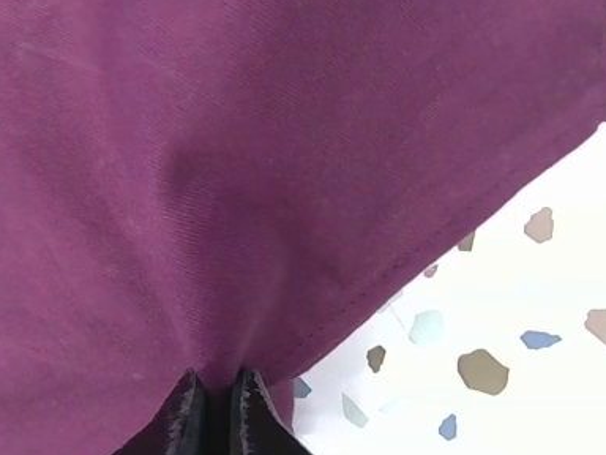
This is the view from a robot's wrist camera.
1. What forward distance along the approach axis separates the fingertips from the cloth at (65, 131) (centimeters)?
5.8 centimeters
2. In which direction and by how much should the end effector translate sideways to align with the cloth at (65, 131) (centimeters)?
left by 4.3 centimeters
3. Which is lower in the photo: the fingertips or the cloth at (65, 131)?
the fingertips
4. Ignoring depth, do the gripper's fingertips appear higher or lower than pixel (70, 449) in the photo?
higher
